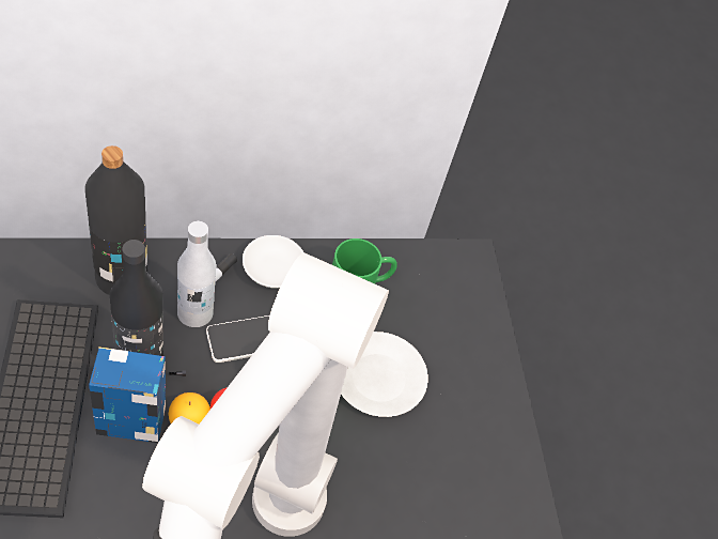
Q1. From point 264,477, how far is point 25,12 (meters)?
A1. Around 0.91 m.

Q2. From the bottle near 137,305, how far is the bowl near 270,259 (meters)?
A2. Around 0.37 m.

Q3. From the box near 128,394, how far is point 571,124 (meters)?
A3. Around 1.92 m.

